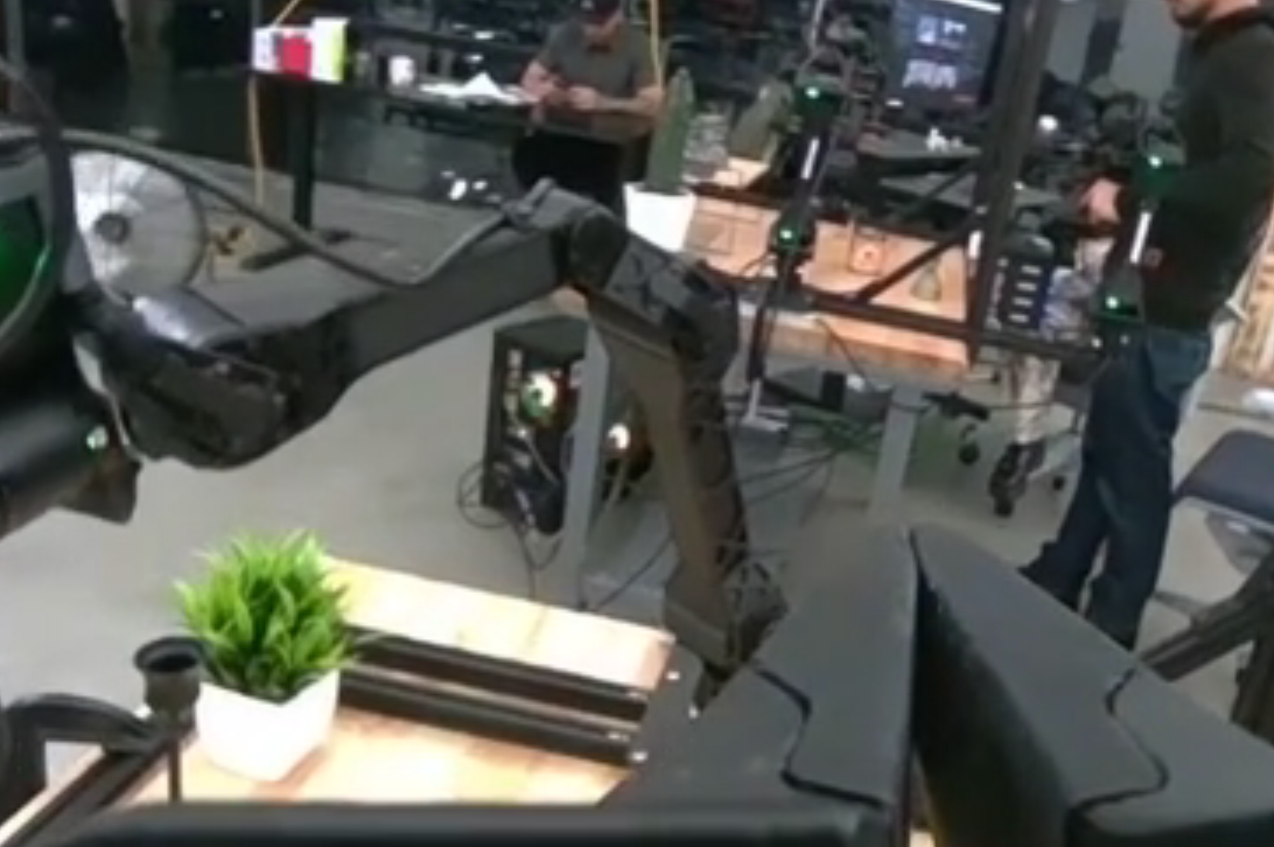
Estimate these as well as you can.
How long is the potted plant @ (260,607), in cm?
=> The span of the potted plant @ (260,607) along its longest direction is 16.2 centimetres.
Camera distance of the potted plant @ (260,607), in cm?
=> The potted plant @ (260,607) has a depth from the camera of 71.7 centimetres.
